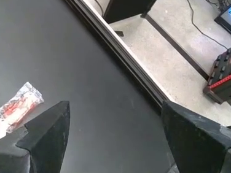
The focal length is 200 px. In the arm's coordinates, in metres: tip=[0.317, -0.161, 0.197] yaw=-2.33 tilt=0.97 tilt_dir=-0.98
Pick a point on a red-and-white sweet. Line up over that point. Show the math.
Red-and-white sweet: pixel (18, 107)
Spot straight below the gripper: (60, 165)
Gap right in the image ≈ -0.068 m
Gap up in the image ≈ 0.070 m
Image right, in the arm's axes = (cos(yaw), sin(yaw)) = (cos(-2.33), sin(-2.33)) = (-0.688, -0.725)
Image up, in the arm's axes = (-sin(yaw), cos(yaw)) = (0.725, -0.688)
Move = gap right × image right + gap up × image up = -0.068 × (-0.688, -0.725) + 0.070 × (0.725, -0.688) = (0.098, 0.001) m
New position = tip + move = (0.317, -0.161) + (0.098, 0.001) = (0.415, -0.160) m
Length of the move = √(0.098² + 0.001²) = 0.098 m
Lined up before the move (within 0.02 m)? 0.098 ≥ 0.02, so no
